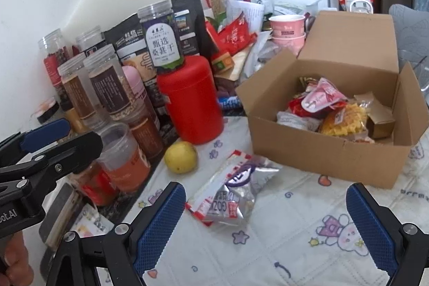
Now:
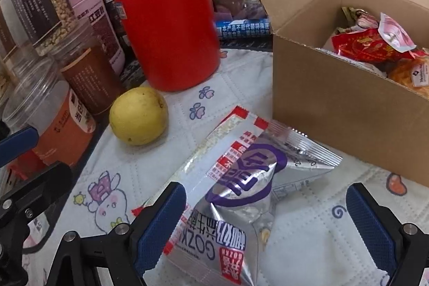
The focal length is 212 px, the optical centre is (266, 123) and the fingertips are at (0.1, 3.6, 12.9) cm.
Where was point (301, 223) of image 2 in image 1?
[269, 201]
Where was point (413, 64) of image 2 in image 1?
[337, 111]
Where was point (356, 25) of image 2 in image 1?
[305, 91]
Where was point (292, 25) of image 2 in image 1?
[259, 104]
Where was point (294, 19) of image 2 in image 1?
[260, 100]
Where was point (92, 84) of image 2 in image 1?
[148, 139]
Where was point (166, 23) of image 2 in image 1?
[193, 107]
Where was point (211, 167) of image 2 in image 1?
[223, 178]
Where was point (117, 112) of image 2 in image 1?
[169, 156]
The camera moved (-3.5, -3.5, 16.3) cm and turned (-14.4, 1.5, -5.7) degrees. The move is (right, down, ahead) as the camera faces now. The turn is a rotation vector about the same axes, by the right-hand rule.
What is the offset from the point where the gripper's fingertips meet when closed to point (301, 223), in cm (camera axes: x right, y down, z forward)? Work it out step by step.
In image 1: (269, 201)
Lens distortion: significant, but it mostly cancels in the depth
With the camera's turn undone = (269, 201) rotated by (14.4, -1.5, 5.7) degrees = (259, 144)
Parallax in y = 144 - 223 = -79 px
Pixels from centre = 144 - 123 = 21 px
Depth = (focal length · move down - pixels from centre · move ahead) / parallax = (212 · (-3.5) - 21 · 16.3) / (-79) = (-742 - 342.3) / (-79) = -1084.3 / (-79) = 13.7 cm
Right of the camera ≈ 2.5 cm
Down from the camera ≈ 7.1 cm
From the fingertips = (right, down, depth) - fingertips = (2.5, 7.1, 13.7) - (0.1, 3.6, 12.9) = (2.4, 3.5, 0.8) cm
Between the fingers? no
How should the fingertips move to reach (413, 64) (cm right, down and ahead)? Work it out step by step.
In image 1: (337, 111)
Lens distortion: too large to triangulate
Estimated depth ≈ 18.1 cm
Right of the camera ≈ 15.8 cm
Down from the camera ≈ -6.2 cm
From the fingertips = (right, down, depth) - fingertips = (15.8, -6.2, 18.1) - (0.1, 3.6, 12.9) = (15.7, -9.8, 5.2) cm
Between the fingers? no
